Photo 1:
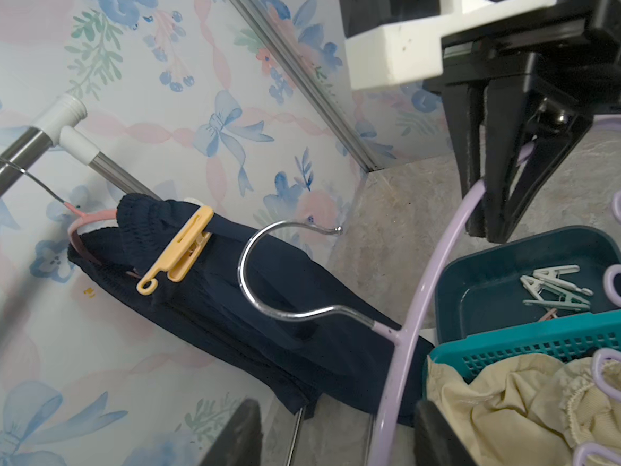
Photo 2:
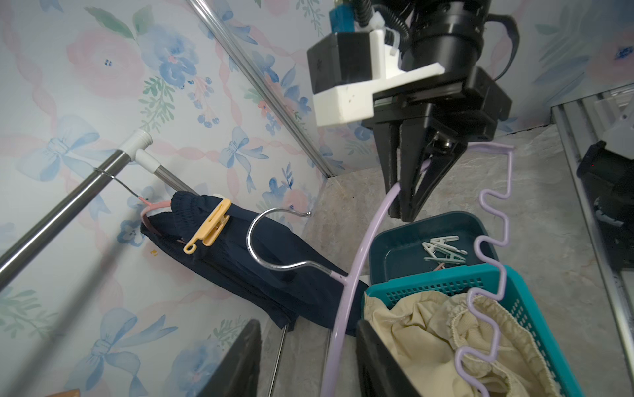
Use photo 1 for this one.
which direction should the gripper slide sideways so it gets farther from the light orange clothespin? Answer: right
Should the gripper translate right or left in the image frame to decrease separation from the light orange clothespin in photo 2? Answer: left
